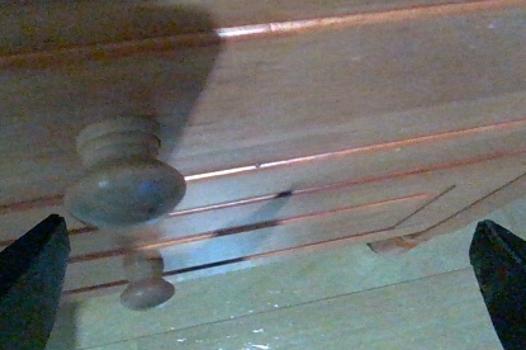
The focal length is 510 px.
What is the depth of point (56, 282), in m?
0.093
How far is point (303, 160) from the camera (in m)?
0.127
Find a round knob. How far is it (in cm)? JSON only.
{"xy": [131, 188], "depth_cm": 8.1}
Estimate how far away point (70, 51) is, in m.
0.068
